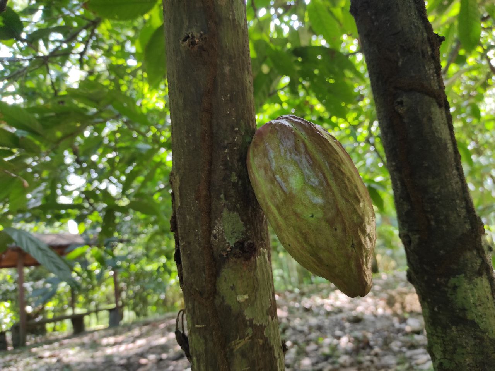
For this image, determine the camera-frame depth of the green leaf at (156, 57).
Approx. 1103 mm
